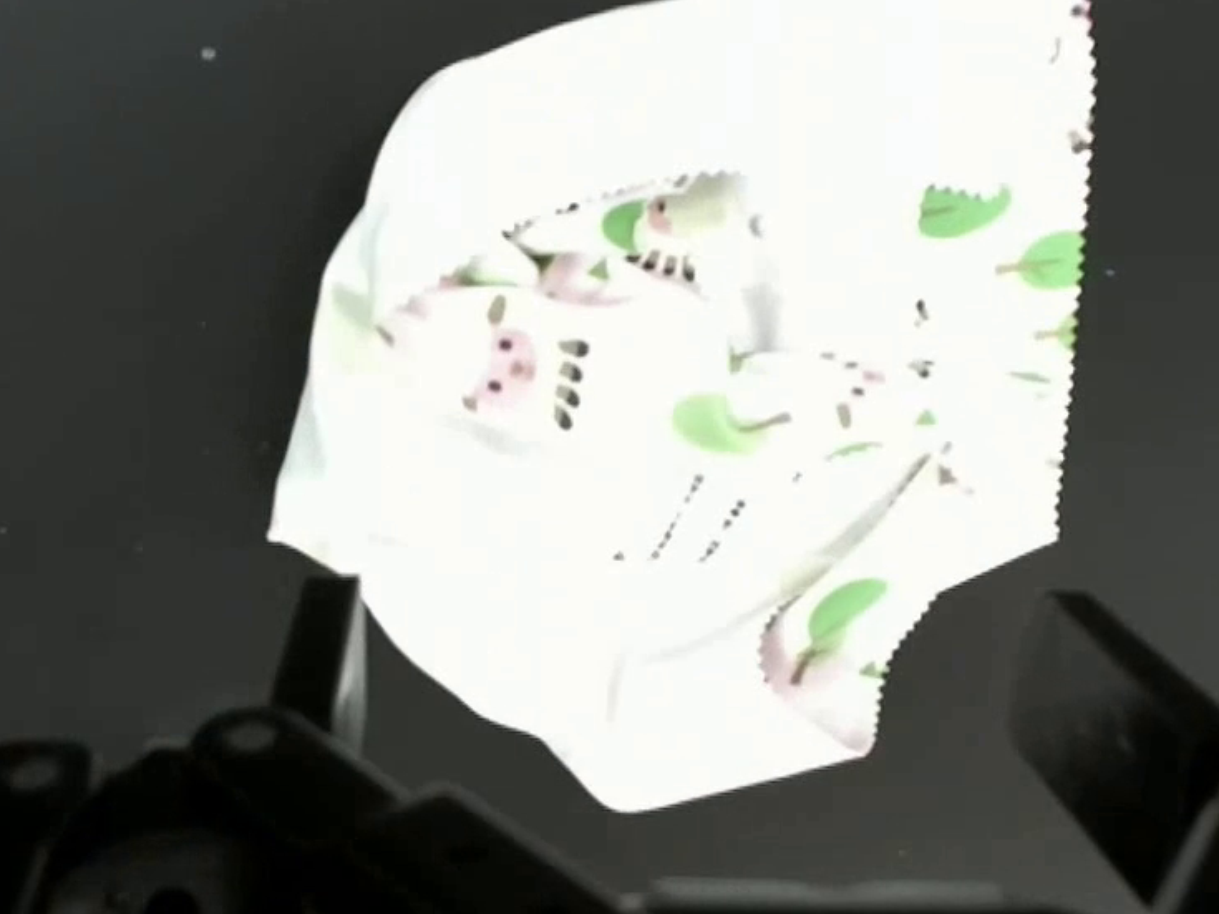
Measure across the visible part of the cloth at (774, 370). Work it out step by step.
True size ≈ 16.4 cm
Opposite edges: (312, 339), (1068, 390)
Size in pixels = √((1068 − 312)² + (390 − 339)²) = 758 px
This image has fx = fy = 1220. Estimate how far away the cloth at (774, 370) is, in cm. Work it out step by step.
Distance = focal length × true size / size in pixels = 1220 × 16.4 / 758 = 26.4 cm
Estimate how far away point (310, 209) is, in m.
0.24
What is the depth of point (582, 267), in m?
0.25
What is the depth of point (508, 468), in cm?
26.6
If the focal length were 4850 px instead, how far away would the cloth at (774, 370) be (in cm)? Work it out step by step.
Distance = focal length × true size / size in pixels = 4850 × 16.4 / 758 = 104.9 cm
